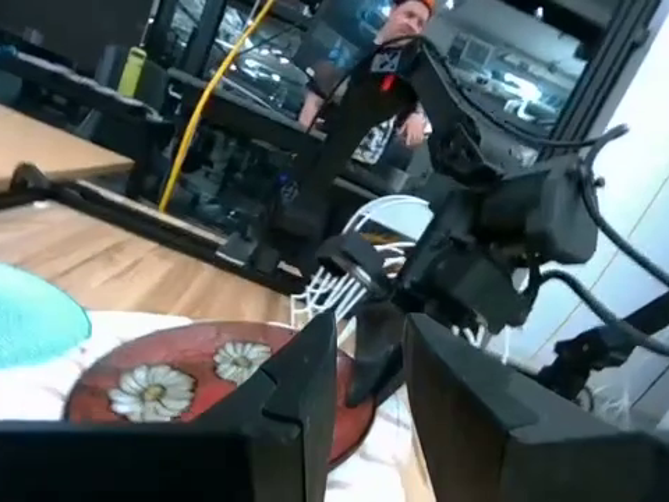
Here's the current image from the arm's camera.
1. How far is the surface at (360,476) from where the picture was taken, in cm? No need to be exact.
The camera is 40 cm from the surface at (360,476).
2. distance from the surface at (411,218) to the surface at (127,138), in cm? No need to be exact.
Roughly 186 cm.
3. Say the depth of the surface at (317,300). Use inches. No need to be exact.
The surface at (317,300) sits about 30 in away.
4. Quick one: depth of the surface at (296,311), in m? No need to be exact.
It's 0.72 m away.
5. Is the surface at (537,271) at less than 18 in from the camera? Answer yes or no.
yes
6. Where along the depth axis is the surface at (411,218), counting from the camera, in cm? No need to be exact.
76 cm from the camera.
